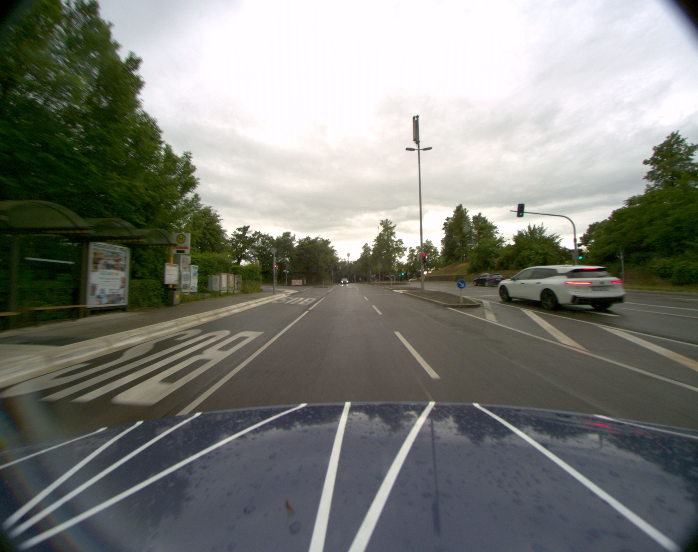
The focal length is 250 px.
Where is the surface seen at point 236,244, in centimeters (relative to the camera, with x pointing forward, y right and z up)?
(4498, -2034, 569)

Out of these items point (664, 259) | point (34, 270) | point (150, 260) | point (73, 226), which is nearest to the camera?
point (73, 226)

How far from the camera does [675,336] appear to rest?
597 cm

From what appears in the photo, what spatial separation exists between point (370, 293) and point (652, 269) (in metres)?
20.5

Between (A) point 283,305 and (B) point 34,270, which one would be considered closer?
(B) point 34,270

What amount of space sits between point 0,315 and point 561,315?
52.3 feet

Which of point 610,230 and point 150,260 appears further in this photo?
point 610,230

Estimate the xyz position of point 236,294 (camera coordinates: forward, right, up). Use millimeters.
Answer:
(17574, -7950, -1332)

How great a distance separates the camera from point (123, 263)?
853 centimetres

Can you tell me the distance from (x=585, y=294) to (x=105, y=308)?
1560 centimetres

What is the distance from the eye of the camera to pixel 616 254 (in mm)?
23270

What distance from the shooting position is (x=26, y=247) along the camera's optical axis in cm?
687

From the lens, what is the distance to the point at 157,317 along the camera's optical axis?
340 inches

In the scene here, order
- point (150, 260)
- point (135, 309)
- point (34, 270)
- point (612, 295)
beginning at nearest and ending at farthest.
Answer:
1. point (34, 270)
2. point (612, 295)
3. point (135, 309)
4. point (150, 260)

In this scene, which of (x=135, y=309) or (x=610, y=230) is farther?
(x=610, y=230)

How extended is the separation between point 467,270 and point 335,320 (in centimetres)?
4183

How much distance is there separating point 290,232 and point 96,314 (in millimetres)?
40728

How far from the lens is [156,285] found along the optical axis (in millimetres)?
10245

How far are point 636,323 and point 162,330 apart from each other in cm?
1355

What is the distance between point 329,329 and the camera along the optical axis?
7.88 m

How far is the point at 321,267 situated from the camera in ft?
180

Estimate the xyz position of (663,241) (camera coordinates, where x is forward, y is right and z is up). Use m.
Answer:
(17.63, 22.19, 2.42)

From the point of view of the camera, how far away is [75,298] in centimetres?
734
